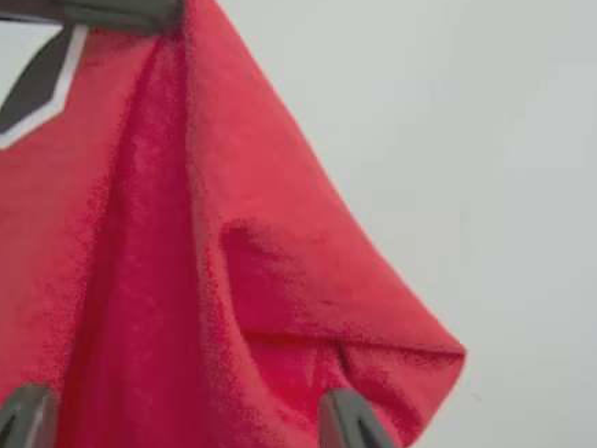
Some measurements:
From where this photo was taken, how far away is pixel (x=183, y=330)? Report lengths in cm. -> 12.5 centimeters
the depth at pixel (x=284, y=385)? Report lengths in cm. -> 12.1 centimeters
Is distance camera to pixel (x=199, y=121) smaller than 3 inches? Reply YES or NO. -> NO
